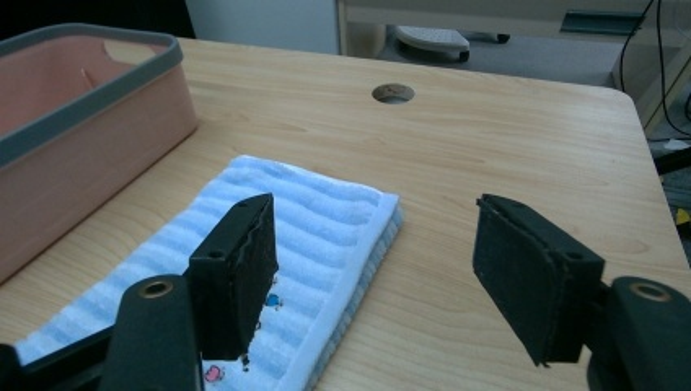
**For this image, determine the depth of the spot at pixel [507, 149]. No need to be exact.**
Its depth is about 0.33 m.

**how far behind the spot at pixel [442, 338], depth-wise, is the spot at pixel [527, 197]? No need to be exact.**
The spot at pixel [527, 197] sits 0.08 m further back.

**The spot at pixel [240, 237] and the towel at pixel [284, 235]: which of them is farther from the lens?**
That's the towel at pixel [284, 235].

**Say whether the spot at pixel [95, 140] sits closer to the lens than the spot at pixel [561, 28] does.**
yep

